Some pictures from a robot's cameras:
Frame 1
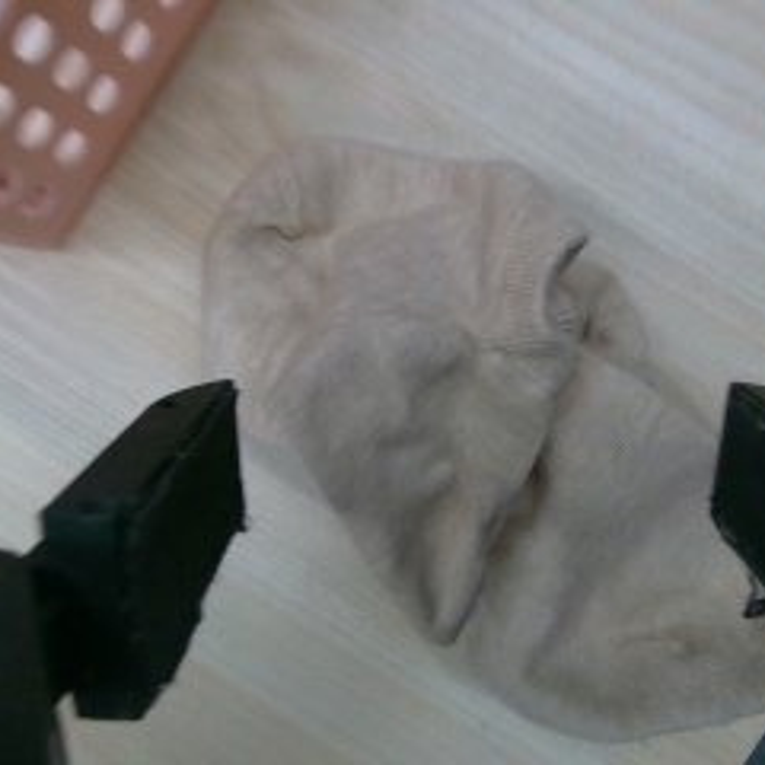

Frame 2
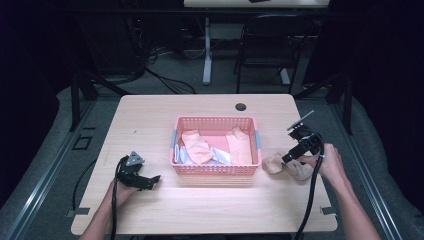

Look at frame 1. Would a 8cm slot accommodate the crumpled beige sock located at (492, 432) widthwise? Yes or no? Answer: No
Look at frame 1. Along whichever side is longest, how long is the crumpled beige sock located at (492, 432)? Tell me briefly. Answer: Roughly 19.2cm at its longest.
